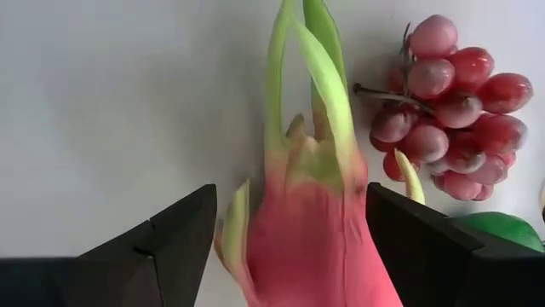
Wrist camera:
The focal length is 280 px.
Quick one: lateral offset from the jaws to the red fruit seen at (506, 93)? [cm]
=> Estimate: 9 cm to the right.
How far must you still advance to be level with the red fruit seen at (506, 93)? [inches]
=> Something like 1 in.
